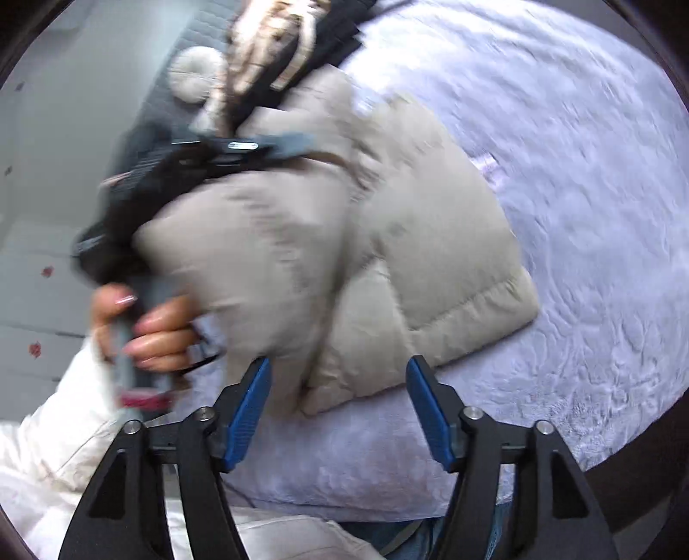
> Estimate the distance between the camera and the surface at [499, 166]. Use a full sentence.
The range from the camera to the surface at [499, 166] is 20.6 cm.
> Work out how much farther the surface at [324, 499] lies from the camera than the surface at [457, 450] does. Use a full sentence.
Relative to the surface at [457, 450], the surface at [324, 499] is further back by 23.5 cm.
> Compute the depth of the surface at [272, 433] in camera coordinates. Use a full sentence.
As far as I can tell, the surface at [272, 433] is 36.9 cm from the camera.
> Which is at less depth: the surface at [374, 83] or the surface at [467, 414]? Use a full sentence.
For the surface at [374, 83] versus the surface at [467, 414], closer to the camera is the surface at [467, 414].
